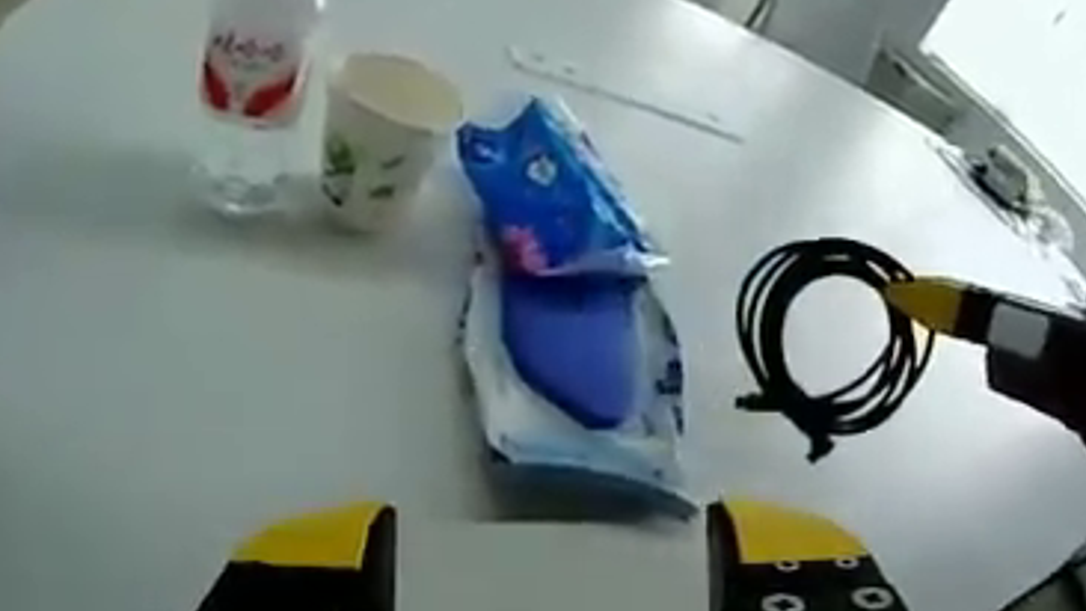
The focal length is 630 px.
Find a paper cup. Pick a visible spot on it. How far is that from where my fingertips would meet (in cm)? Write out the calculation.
Where the fingertips would meet: pixel (541, 476), depth ≈ 12.4 cm
Paper cup: pixel (366, 149), depth ≈ 29.0 cm
Ahead = object depth - fingertip depth = 29.0 - 12.4 = 16.6 cm
Right of the fingertips ≈ -8.7 cm
Down from the fingertips ≈ -9.1 cm
Straight-line distance = sqrt(ahead^2 + right^2 + down^2) = sqrt(16.6^2 + (-8.7)^2 + (-9.1)^2) = 20.8 cm
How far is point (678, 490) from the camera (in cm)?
26.6
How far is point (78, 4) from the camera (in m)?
0.365
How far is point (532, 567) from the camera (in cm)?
22.8
